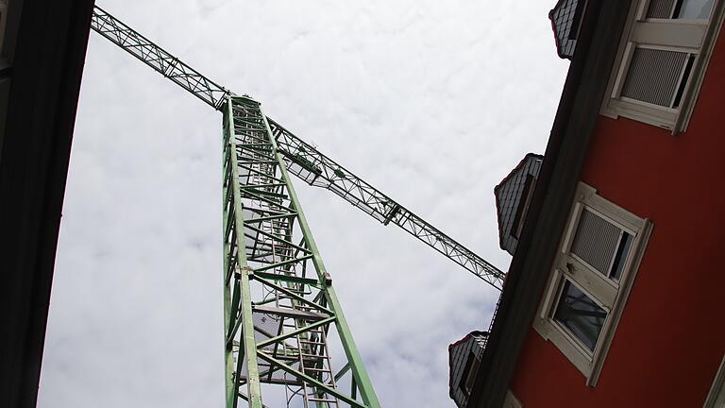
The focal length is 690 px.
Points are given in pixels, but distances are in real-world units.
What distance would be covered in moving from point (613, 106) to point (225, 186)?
64.3ft

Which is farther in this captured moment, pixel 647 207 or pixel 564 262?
pixel 564 262

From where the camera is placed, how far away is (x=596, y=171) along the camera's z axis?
12.7 metres

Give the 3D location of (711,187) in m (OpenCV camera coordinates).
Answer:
(4.88, -0.23, 9.67)

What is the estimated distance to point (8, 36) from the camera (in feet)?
25.6

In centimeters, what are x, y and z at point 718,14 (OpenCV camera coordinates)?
(517, -274, 1002)

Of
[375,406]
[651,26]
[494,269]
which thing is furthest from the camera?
[494,269]

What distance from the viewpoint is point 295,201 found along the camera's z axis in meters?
24.9

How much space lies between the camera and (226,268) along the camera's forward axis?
23016 mm

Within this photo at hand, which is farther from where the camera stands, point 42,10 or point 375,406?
point 375,406

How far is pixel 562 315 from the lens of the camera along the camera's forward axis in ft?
42.7

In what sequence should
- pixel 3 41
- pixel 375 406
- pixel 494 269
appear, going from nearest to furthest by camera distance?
1. pixel 3 41
2. pixel 375 406
3. pixel 494 269

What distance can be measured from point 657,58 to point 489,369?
6.91 metres

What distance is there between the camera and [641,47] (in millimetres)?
12016

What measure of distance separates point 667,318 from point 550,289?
135 inches

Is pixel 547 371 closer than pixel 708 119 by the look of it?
No

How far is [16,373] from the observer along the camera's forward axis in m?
9.45

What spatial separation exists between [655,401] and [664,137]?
13.4 feet

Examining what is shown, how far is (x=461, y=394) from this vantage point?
16.1 m

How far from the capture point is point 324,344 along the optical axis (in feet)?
61.2

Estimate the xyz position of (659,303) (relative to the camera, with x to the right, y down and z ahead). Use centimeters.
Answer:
(440, 148, 1024)

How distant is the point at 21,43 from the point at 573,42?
34.7ft

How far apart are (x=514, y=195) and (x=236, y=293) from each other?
8461 millimetres
